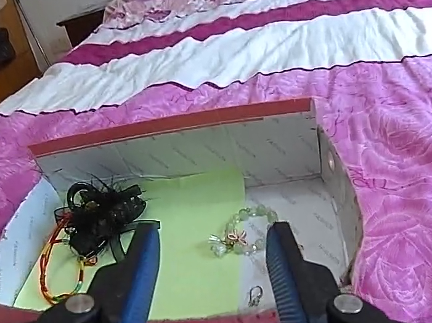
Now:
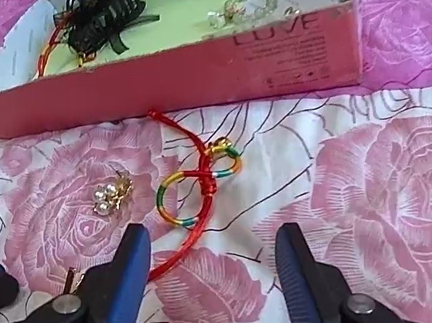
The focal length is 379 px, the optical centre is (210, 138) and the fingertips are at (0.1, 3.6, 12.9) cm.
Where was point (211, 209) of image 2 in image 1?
out of view
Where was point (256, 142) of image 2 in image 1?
out of view
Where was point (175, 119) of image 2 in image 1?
out of view
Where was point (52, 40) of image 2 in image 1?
[53, 238]
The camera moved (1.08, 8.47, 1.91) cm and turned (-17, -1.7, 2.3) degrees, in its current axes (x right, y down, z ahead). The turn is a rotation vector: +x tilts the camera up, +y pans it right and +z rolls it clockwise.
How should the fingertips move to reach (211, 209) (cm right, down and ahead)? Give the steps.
Same point in image 1: out of view, so can't triangulate
Estimated depth ≈ 17.0 cm
Right of the camera = (x − centre x) × depth / focal length = (211 − 210) × 17.0 / 379 = 0.0 cm
Down from the camera = (y − centre y) × depth / focal length = (209 − 138) × 17.0 / 379 = 3.2 cm
Offset = (right, down, depth) − fingertips = (0.0, 3.2, 17.0) − (0.1, 3.6, 12.9) = (-0.1, -0.4, 4.1) cm
Between the fingers? no
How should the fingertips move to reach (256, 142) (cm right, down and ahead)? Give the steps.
Same point in image 1: out of view, so can't triangulate
Estimated depth ≈ 18.8 cm
Right of the camera = (x − centre x) × depth / focal length = (256 − 210) × 18.8 / 379 = 2.3 cm
Down from the camera = (y − centre y) × depth / focal length = (142 − 138) × 18.8 / 379 = 0.2 cm
Offset = (right, down, depth) − fingertips = (2.3, 0.2, 18.8) − (0.1, 3.6, 12.9) = (2.2, -3.4, 5.9) cm
Between the fingers? no
